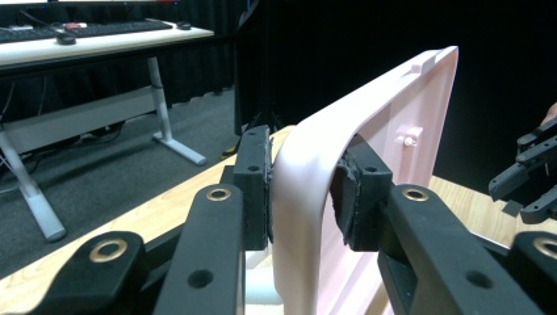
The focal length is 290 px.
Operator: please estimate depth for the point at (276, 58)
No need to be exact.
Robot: 141 centimetres from the camera.
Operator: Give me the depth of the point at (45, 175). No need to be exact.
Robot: 153 centimetres.
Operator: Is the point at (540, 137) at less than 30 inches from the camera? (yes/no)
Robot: yes
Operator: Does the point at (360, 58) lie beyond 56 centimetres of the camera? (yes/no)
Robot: yes
